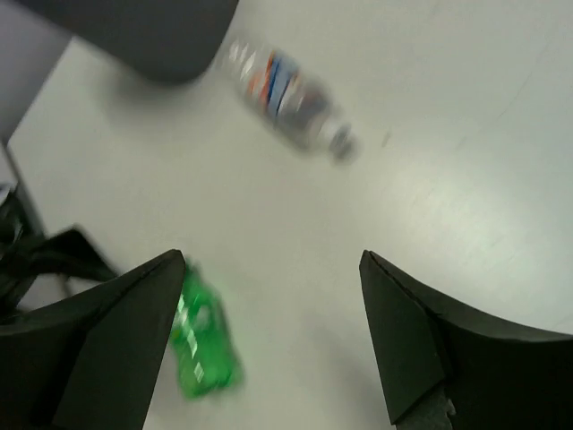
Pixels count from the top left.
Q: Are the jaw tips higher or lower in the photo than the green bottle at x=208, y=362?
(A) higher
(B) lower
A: (A)
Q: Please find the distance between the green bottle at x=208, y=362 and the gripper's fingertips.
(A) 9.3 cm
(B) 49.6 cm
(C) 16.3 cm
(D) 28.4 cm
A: (D)
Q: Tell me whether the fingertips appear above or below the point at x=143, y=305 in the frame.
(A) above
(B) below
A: (A)
